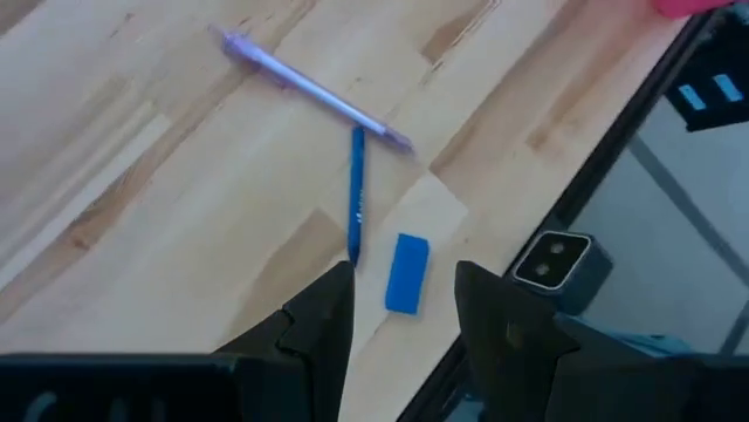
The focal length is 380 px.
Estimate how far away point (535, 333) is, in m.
0.066
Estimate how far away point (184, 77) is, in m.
0.220
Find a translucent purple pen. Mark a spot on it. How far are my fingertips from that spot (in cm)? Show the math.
Where the fingertips would meet: pixel (412, 281), depth ≈ 11.0 cm
Translucent purple pen: pixel (240, 46), depth ≈ 22.3 cm
Ahead = object depth - fingertip depth = 22.3 - 11.0 = 11.3 cm
Right of the fingertips ≈ -9.1 cm
Down from the fingertips ≈ -11.9 cm
Total distance = sqrt(ahead^2 + right^2 + down^2) = sqrt(11.3^2 + (-9.1)^2 + (-11.9)^2) = 18.8 cm
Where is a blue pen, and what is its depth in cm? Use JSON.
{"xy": [357, 134], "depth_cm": 24.4}
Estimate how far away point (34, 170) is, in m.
0.200
